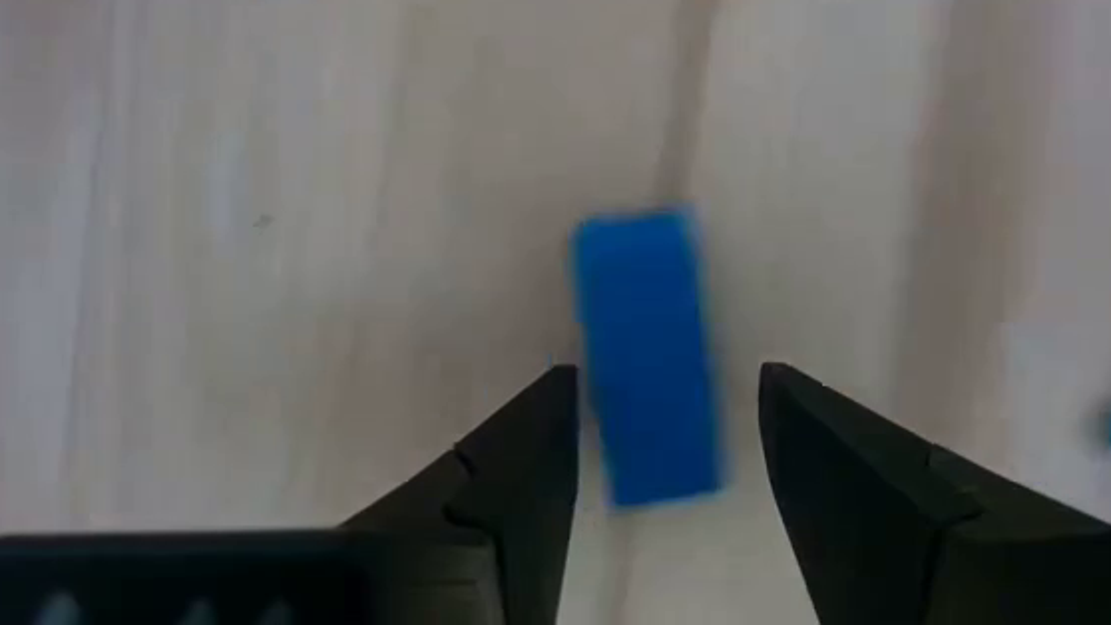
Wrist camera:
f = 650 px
The real-world width of the small blue eraser located at (632, 247) is close to 0.020 m.
The span of the small blue eraser located at (632, 247) along its longest direction is 0.048 m.
The z-distance from the camera to the small blue eraser located at (632, 247) is 0.109 m.
